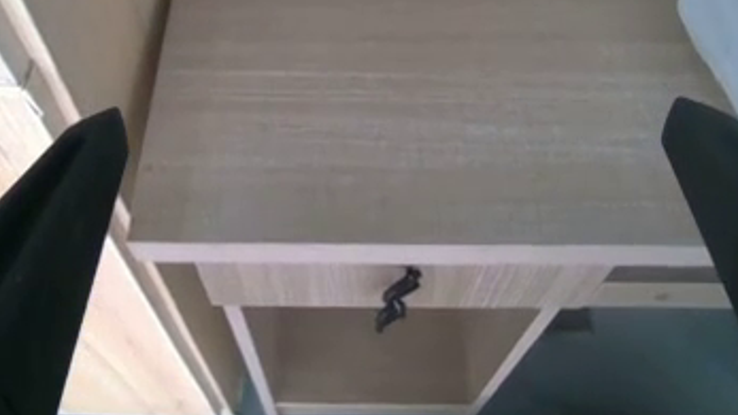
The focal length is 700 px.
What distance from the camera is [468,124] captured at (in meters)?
0.45

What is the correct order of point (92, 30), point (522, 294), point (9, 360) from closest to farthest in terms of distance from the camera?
point (9, 360) < point (92, 30) < point (522, 294)

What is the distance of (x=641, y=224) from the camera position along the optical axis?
426mm

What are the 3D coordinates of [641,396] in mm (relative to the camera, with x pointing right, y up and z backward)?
(408, -284, -1098)

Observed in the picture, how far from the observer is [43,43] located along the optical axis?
1.039 ft

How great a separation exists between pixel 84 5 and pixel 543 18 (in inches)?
12.47

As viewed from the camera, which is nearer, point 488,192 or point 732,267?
point 732,267

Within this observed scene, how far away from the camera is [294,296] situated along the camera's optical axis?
1.668 ft

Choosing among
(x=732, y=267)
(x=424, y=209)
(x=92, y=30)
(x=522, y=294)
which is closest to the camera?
(x=732, y=267)

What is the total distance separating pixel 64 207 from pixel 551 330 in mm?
1107

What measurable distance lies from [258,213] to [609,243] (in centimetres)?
20.6

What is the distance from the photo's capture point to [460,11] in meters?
0.50

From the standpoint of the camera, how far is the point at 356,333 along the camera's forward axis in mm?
997

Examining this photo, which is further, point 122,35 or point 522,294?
point 522,294

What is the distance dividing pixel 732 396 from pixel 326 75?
938mm

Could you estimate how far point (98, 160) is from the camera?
117 millimetres

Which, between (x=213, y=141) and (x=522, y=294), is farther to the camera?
(x=522, y=294)

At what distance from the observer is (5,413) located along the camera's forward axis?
84mm

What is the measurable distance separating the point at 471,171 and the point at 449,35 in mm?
114

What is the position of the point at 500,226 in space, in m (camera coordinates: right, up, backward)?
(0.077, -0.011, -0.419)

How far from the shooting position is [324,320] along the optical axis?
3.290 ft

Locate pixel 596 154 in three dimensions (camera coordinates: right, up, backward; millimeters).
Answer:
(143, 34, -450)

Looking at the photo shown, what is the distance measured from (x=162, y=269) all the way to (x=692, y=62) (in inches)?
16.60
